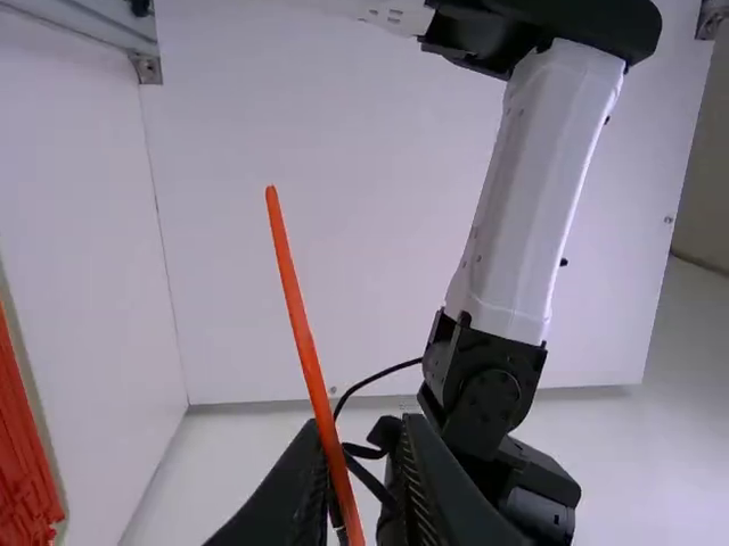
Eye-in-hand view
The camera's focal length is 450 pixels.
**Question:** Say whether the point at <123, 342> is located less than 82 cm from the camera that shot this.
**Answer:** yes

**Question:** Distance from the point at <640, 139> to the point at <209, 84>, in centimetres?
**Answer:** 76.5 cm

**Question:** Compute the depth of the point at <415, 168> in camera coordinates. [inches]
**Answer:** 31.3 in

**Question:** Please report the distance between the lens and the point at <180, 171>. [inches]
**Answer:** 30.0 in

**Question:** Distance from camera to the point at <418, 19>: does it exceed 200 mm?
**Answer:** yes

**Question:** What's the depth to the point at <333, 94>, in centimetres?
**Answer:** 74.4 cm

